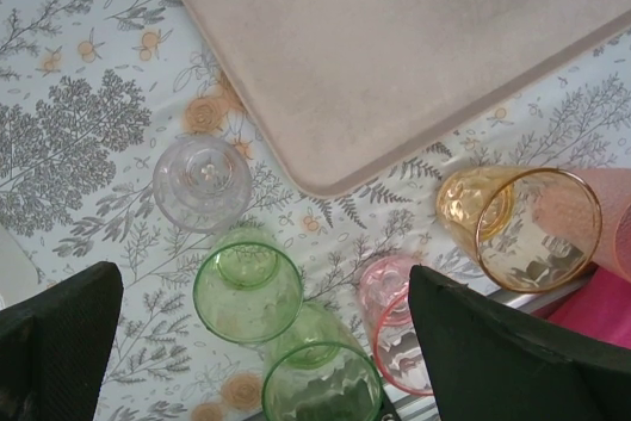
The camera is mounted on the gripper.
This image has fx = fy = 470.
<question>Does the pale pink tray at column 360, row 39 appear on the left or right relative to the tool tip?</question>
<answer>Right</answer>
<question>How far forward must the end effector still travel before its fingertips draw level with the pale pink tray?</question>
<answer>9.5 in</answer>
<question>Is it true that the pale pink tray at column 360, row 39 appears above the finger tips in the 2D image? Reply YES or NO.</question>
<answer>YES</answer>
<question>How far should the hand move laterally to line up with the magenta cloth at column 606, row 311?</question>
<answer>Right by 10.7 in</answer>
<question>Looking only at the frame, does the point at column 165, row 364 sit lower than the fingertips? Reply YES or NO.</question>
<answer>YES</answer>
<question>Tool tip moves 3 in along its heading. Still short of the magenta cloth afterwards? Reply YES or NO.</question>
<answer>YES</answer>
